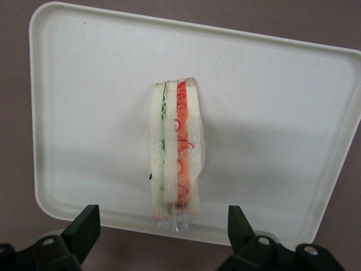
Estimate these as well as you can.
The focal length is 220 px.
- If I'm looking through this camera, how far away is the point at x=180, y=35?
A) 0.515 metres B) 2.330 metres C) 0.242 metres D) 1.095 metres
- C
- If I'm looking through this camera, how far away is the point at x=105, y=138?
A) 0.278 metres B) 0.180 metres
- A
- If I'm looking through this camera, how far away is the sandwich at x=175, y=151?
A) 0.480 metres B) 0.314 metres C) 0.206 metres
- C
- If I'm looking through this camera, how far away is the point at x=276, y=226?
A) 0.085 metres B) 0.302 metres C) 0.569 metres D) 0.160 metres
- B
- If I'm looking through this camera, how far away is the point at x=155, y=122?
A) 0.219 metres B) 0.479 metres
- A
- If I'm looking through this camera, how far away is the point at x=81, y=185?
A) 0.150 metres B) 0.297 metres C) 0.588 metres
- B
